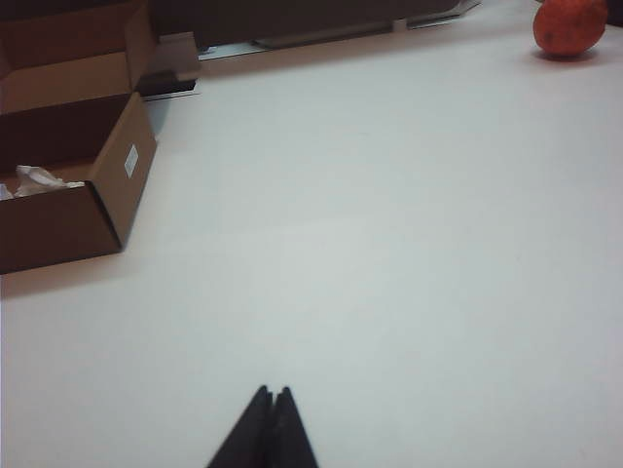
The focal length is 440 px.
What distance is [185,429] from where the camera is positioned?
220mm

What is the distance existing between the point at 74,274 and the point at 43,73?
0.358 m

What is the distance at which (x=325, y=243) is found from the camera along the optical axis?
0.321 m

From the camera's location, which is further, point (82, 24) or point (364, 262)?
point (82, 24)

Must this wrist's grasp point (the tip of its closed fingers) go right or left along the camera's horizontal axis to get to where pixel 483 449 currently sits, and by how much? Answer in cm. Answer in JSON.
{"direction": "right", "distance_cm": 8.2}

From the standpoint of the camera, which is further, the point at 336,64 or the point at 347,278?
the point at 336,64

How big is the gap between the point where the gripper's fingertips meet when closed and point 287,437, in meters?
0.014

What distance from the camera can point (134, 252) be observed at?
1.115ft

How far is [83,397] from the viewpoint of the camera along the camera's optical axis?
0.242 m

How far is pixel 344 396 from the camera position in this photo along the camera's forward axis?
224 mm

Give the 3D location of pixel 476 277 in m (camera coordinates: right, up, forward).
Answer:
(0.100, -0.028, 0.277)

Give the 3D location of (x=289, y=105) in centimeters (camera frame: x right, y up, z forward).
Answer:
(-3.3, 15.2, 53.2)

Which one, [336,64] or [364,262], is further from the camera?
[336,64]

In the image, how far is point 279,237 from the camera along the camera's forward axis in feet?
1.092

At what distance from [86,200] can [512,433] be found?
295 millimetres

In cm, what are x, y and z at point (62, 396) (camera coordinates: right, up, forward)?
(-14.0, -9.0, 24.4)

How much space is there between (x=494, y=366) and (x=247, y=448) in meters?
0.184

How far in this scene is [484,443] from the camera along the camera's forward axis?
7.81 inches

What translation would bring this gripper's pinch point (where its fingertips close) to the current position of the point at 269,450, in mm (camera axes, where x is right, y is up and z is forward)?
(-2, -12, 4)

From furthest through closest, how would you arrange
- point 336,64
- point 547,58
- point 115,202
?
point 336,64 > point 547,58 > point 115,202

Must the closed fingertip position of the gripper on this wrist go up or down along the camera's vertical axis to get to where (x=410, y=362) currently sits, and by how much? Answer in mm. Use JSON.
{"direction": "down", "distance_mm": 32}

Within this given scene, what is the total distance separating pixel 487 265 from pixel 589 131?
8.34 inches

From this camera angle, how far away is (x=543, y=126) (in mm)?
417

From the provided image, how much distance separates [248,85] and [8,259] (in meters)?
0.378

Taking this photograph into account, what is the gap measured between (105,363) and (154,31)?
1.546 ft

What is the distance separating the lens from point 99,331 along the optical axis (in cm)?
27.9

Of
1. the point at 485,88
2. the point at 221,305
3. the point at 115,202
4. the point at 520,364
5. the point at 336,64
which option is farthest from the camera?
the point at 336,64
